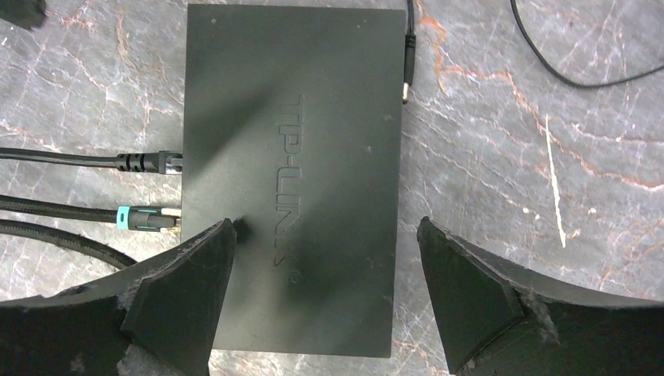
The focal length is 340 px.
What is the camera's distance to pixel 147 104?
7.06 inches

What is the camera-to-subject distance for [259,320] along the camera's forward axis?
0.153 metres

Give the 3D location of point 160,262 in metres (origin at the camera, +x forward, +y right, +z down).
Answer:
(0.095, -0.048, 0.021)

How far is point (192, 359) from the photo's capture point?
4.01 inches

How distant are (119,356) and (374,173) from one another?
0.361ft

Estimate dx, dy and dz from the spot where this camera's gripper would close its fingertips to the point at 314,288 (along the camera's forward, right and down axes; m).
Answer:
(0.002, -0.006, 0.028)

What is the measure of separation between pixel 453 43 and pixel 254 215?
0.440 ft

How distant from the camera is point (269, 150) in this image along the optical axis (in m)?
0.151

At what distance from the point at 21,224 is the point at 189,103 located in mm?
120

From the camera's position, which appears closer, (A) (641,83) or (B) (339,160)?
(B) (339,160)

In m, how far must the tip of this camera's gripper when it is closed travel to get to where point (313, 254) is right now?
0.014

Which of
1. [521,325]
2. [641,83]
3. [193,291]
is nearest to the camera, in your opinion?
[521,325]

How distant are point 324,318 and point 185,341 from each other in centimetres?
6.8

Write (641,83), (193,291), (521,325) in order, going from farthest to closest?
(641,83) → (193,291) → (521,325)

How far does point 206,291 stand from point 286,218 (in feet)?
0.159

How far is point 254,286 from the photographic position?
0.153 metres

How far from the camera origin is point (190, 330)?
0.101 meters

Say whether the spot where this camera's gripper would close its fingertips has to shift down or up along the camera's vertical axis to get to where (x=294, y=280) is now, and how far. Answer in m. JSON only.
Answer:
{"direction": "down", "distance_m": 0.024}

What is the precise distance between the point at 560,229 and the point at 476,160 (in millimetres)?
57

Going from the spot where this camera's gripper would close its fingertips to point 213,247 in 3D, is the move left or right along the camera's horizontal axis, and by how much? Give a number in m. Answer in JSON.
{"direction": "left", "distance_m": 0.040}

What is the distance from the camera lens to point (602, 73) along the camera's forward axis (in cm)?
17.5

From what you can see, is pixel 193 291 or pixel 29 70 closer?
pixel 193 291

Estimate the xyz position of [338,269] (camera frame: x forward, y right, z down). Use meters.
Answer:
(0.151, 0.004, 0.036)

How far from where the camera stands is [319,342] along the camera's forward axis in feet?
0.501

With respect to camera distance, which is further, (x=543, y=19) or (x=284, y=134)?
(x=543, y=19)

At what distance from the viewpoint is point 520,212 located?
0.582ft

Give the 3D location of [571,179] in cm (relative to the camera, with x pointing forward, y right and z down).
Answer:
(17.7, 12.7, -0.5)
